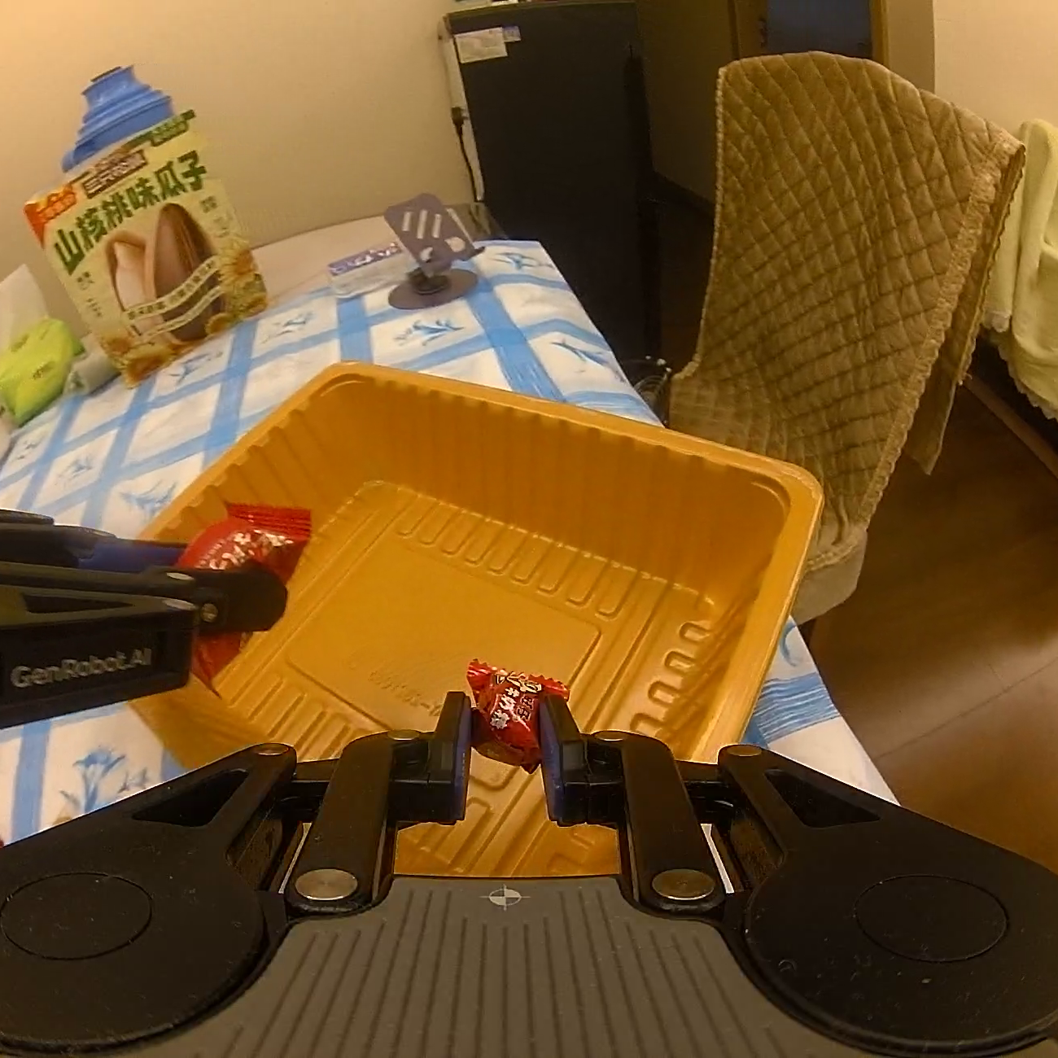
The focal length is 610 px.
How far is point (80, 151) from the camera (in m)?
0.420
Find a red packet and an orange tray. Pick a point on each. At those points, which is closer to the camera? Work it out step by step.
Red packet: at (507, 699), depth ≈ 13.9 cm
Orange tray: at (625, 560), depth ≈ 28.3 cm
Compare the depths: 13.9 < 28.3
Closer to the camera: red packet
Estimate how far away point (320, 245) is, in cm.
71.6
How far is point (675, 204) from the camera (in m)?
2.648
